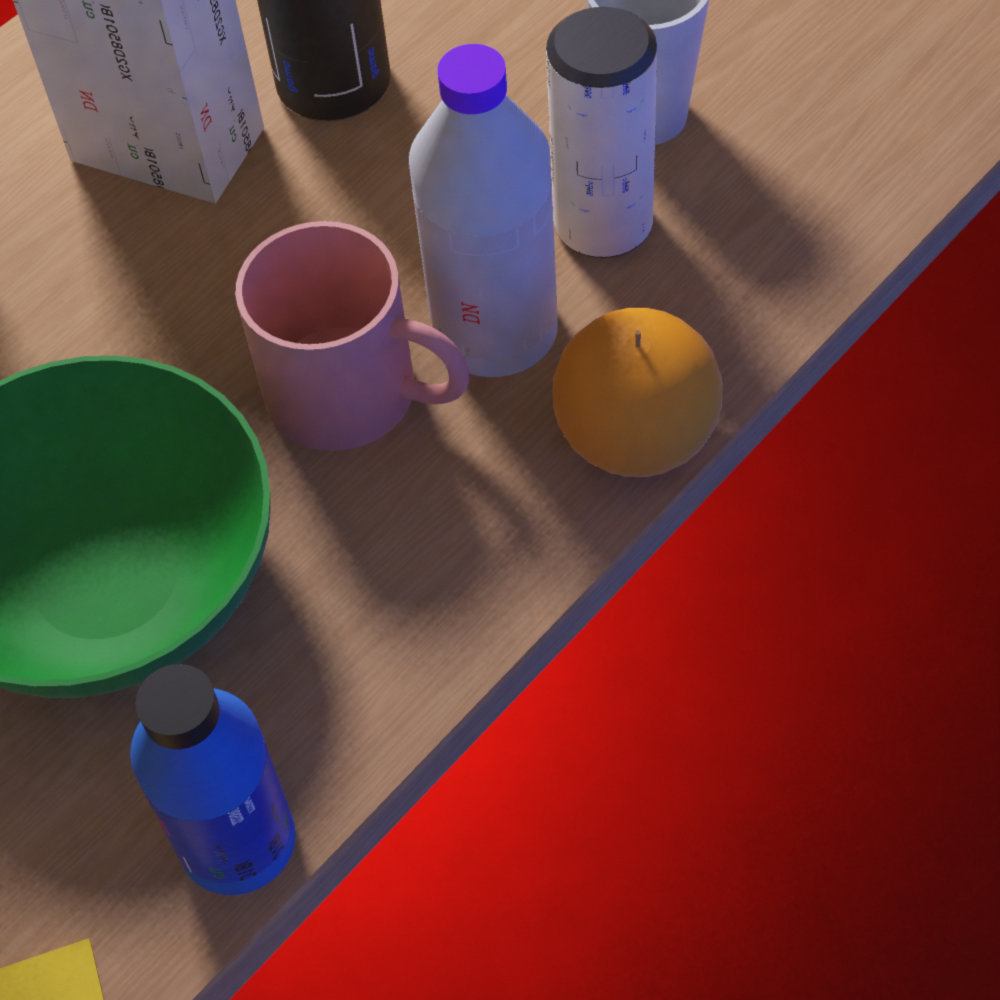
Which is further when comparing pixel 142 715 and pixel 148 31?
pixel 148 31

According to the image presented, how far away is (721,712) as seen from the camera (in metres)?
1.617

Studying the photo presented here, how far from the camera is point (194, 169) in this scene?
101.9cm

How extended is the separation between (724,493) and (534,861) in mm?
394

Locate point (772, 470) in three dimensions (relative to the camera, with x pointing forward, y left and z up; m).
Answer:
(1.745, -0.251, 0.027)

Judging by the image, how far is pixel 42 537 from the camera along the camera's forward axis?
36.36 inches

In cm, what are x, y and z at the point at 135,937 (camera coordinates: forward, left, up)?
(81.7, 15.7, -18.9)

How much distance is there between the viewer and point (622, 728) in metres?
1.614

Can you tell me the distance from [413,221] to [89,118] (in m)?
0.183

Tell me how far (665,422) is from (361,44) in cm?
30.0

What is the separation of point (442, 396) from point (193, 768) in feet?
0.862

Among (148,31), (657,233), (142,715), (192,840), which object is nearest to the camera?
(142,715)

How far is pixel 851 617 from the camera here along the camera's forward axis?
5.444ft

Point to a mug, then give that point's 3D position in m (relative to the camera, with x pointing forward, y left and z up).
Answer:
(326, 305), at (0.967, 0.089, 0.099)

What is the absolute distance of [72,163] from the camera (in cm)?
106.1

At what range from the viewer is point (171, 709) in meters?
0.720

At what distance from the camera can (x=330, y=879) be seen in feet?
2.765

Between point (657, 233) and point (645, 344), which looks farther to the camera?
point (657, 233)
